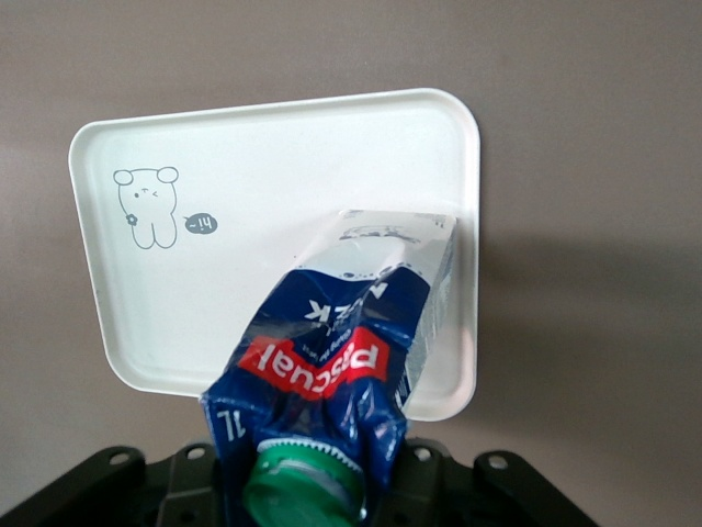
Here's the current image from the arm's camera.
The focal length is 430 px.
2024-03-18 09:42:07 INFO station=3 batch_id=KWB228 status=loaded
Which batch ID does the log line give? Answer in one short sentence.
The batch ID is KWB228.
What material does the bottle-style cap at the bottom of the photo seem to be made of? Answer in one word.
Plastic
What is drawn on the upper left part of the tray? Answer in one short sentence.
There is a simple line drawing of a cartoon animal with round ears, next to a small dark speech bubble.
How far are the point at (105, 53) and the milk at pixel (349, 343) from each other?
Approximately 32cm
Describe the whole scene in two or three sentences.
A white tray with rounded corners lies on a plain grayish-brown surface. A blue and white Pascual carton with a green cap is over the tray, its cap end pointing toward the camera. Black gripper parts are visible along the bottom edge.
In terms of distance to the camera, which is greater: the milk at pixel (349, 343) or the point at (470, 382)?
The point at (470, 382)
